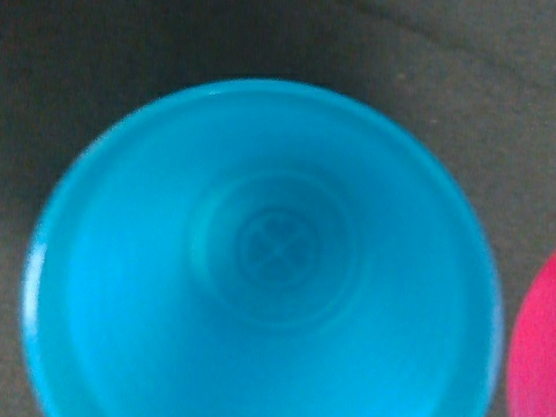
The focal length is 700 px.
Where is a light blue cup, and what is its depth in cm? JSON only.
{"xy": [257, 260], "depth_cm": 20.6}
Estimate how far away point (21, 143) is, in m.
0.215
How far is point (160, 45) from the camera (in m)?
0.214
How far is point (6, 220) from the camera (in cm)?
21.5
